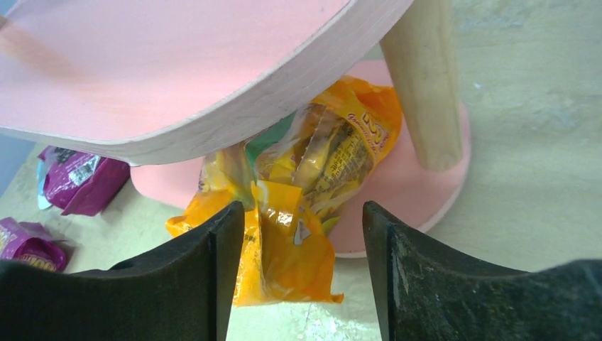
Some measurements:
Which direction, left or right, would a camera pan that heads toward the magenta bag at (86,177)?
Answer: left
Hit the magenta bag at (86,177) from its right side, as seen in the image: would it move toward the picture's middle?
Answer: no
